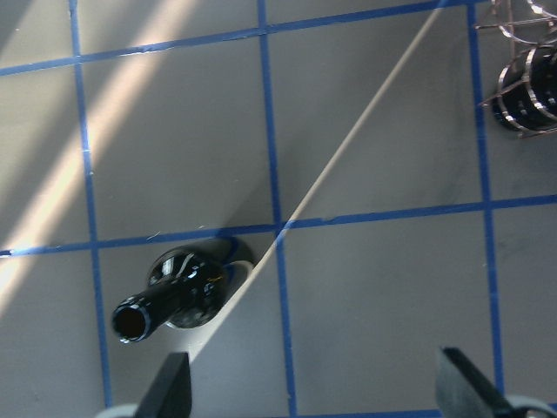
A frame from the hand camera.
The depth of the point at <58, 350> is 530 mm.
Looking through the camera, the point at <485, 40> is about 460 mm away.
The scene depth at the point at <391, 398> is 483 mm.
The camera is separated from the point at <7, 67> by 529 mm.
Measured in 3D, the distance from the point at <58, 350> to the point at <391, 398> is 432 mm.
Seen from the camera, the point at <487, 246> lies at a depth of 466 mm.
The distance separating the point at <487, 246> and the point at <404, 268> is roughly 99 mm.
